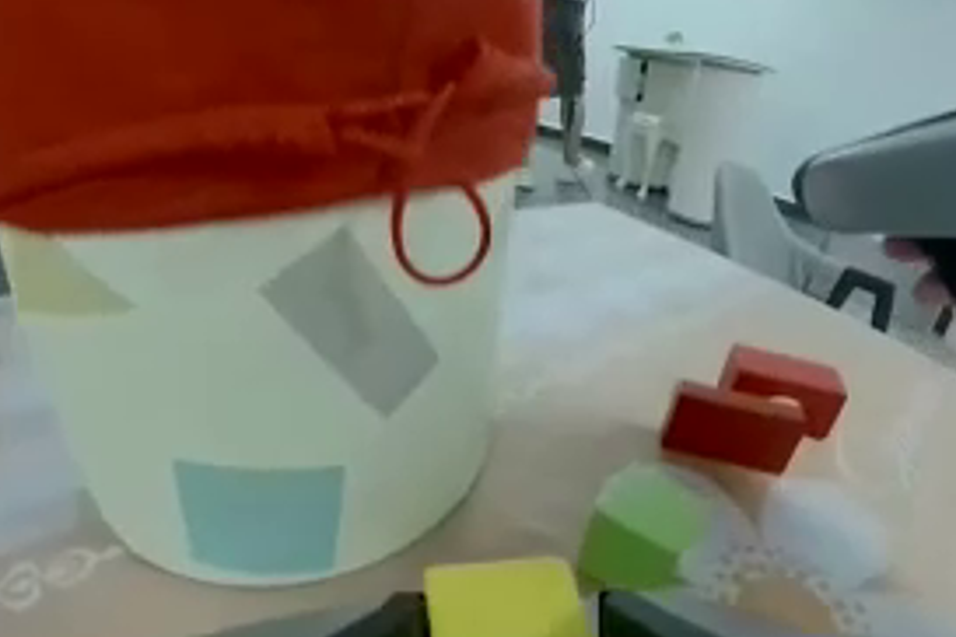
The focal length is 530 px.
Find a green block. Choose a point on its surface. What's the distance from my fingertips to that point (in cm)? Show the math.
Where the fingertips would meet: at (539, 581), depth ≈ 11.0 cm
Green block: at (646, 523), depth ≈ 16.0 cm
Ahead = object depth − fingertip depth = 16.0 − 11.0 = 5.0 cm
Right of the fingertips ≈ 3.7 cm
Down from the fingertips ≈ 0.5 cm
Distance = √(ahead² + right² + down²) = √(5.0² + 3.7² + 0.5²) = 6.2 cm
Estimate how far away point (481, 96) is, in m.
0.114
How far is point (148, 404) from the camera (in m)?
0.116
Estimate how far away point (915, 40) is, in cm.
206.4
